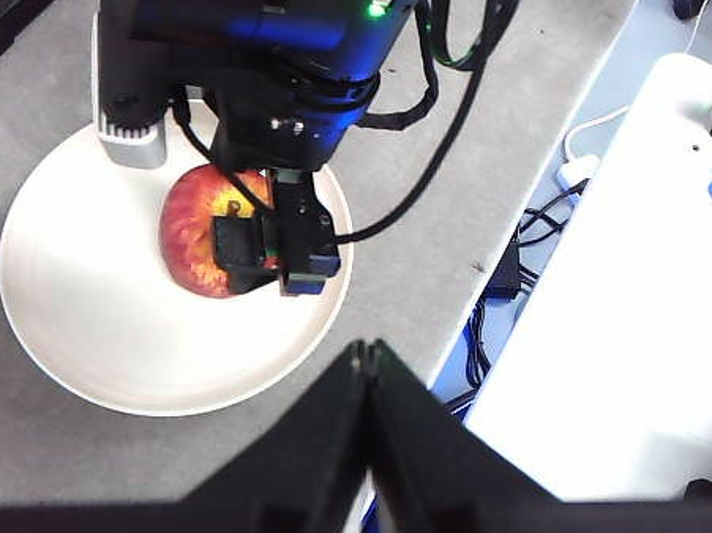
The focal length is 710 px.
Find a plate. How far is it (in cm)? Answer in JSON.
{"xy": [97, 311], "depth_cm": 41.7}
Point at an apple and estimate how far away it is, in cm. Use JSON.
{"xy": [202, 194], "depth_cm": 40.0}
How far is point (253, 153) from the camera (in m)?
0.32
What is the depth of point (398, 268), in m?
0.45
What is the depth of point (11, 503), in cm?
37.4
